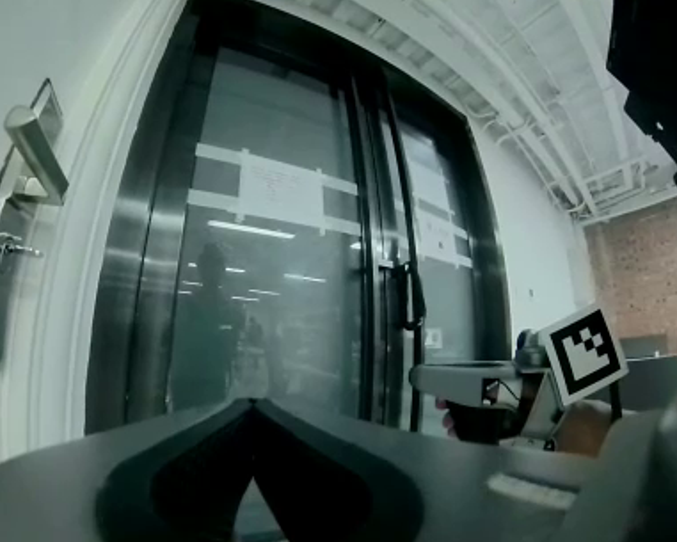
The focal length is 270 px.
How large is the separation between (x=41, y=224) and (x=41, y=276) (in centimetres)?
6.3

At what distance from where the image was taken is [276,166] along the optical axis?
0.893 meters

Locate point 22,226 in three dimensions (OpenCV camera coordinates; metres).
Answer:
(-0.318, -0.049, 0.149)

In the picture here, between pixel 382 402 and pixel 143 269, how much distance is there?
3.017ft

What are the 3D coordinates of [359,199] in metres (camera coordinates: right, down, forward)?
(0.091, -0.281, 1.083)

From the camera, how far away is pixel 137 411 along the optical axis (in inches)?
19.61

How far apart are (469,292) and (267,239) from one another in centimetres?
114.6

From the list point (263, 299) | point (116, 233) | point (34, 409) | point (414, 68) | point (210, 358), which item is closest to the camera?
point (34, 409)

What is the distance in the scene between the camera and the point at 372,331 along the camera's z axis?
0.949 m

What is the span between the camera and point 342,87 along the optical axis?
4.014 ft

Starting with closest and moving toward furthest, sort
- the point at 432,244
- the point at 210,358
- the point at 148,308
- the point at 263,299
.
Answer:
the point at 148,308
the point at 210,358
the point at 263,299
the point at 432,244

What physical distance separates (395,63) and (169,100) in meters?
1.388

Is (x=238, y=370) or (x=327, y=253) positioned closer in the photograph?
(x=238, y=370)

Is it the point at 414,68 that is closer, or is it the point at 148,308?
the point at 148,308

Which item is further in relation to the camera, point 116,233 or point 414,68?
point 414,68

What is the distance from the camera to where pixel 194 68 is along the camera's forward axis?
2.512ft

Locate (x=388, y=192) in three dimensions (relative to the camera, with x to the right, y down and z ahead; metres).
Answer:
(0.223, -0.334, 1.181)

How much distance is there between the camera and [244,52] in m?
0.927

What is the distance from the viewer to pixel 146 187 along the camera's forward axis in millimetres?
509

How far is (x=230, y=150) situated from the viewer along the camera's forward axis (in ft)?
2.610

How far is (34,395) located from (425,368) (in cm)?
43.4

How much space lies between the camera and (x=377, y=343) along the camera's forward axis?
3.139 ft

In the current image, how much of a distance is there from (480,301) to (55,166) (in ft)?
5.725
